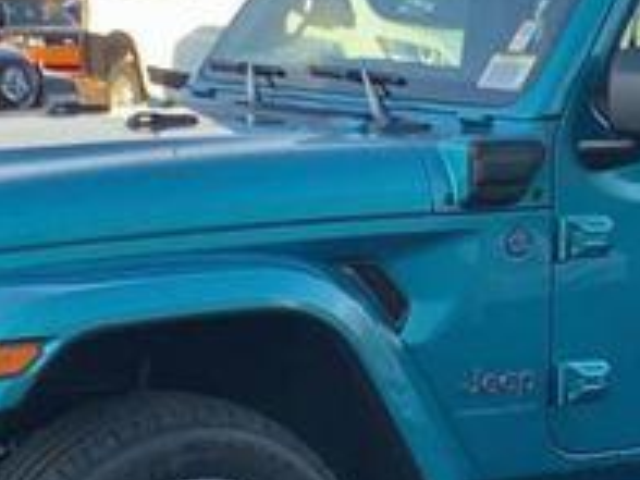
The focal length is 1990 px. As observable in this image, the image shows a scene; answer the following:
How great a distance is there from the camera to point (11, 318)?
3.88m

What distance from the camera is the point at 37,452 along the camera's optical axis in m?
4.06

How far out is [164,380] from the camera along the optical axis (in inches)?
174

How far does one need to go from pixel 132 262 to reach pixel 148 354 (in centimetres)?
31

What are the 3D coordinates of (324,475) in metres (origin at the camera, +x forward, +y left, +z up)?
(4.26, -0.01, -0.50)

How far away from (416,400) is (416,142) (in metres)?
0.59

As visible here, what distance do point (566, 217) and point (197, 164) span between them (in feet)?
2.93

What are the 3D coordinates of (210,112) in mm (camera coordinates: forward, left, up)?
(5194, 280, 327)

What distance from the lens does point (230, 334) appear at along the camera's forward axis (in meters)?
4.34

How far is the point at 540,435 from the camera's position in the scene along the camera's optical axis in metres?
4.60

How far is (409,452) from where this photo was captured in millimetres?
4352

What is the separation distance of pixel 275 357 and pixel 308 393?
138mm

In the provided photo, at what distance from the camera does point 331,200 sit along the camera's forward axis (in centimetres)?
429

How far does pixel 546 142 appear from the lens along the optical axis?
4542 mm

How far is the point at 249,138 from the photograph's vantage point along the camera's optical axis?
4580mm

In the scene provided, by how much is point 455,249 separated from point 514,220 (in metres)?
0.17

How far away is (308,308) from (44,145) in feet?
2.60

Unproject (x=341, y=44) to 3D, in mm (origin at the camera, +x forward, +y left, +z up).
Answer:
(5255, -57, 511)
